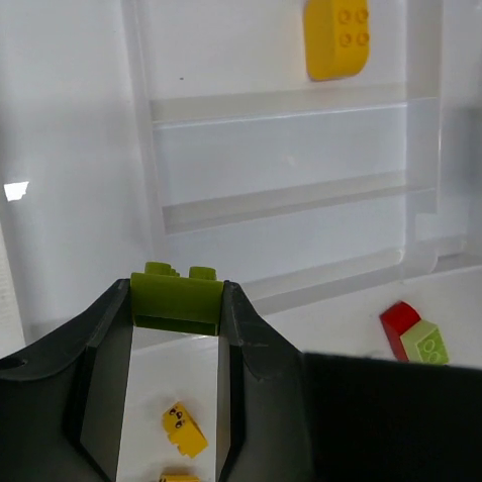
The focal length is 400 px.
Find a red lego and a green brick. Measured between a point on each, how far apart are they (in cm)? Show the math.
Red lego: at (401, 317), depth ≈ 40.5 cm
Green brick: at (421, 341), depth ≈ 38.9 cm
Gap across the image ≈ 2.3 cm
Depth gap = 40.5 - 38.9 = 1.6 cm
Straight-line distance = sqrt(gap across the image^2 + depth gap^2) = sqrt(2.3^2 + 1.6^2) = 2.8 cm
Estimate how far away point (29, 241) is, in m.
0.291
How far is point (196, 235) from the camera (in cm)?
33.0
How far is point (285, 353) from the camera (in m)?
0.082
